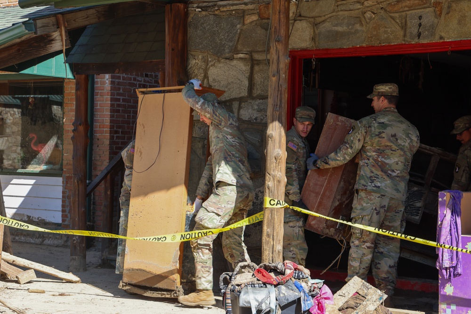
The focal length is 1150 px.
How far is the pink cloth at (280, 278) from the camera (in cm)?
941.4
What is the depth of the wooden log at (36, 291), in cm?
1307.0
